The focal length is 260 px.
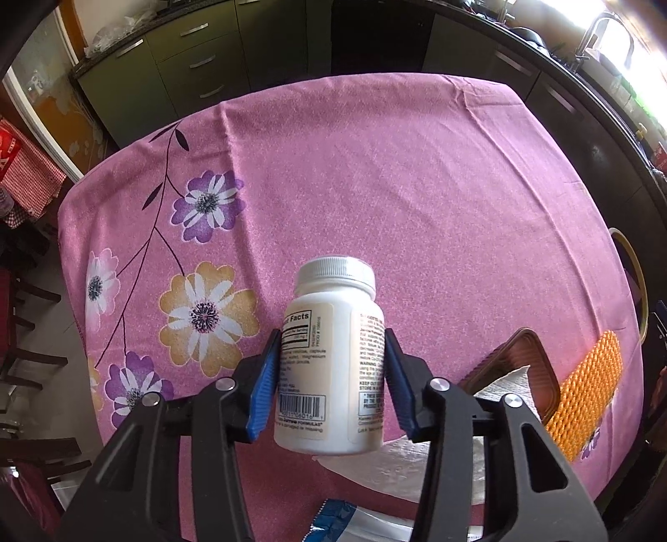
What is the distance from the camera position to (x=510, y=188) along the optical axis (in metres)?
0.190

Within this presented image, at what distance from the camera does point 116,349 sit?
0.133 metres

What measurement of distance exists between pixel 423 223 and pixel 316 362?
0.127 meters

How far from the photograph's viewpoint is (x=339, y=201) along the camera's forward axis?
175 millimetres

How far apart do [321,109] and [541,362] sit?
262mm

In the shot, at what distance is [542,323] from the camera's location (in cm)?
14.6

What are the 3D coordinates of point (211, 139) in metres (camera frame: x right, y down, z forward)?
(-0.104, -0.116, 0.184)

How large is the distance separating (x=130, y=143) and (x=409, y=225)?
1.615 metres

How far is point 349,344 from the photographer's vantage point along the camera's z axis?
93 millimetres

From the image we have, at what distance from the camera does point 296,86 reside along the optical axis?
0.194 meters

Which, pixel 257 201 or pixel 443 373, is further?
pixel 257 201

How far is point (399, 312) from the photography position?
0.488ft

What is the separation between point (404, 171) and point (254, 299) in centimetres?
14.8

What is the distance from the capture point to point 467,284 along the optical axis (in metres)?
0.156

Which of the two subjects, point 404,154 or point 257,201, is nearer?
point 257,201

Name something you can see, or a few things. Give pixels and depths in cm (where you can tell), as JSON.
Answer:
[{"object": "blue-ended tube", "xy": [346, 521]}, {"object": "white pill bottle", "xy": [334, 359], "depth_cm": 9.0}, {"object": "white napkin", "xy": [417, 463], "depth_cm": 9.2}, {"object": "brown tray", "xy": [544, 372]}, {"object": "pink flowered tablecloth", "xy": [375, 175], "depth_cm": 18.5}, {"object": "orange foam net", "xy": [588, 396]}]

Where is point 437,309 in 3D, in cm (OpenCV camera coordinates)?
(6.6, 2.2, 15.0)

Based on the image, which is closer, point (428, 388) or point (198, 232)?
point (428, 388)
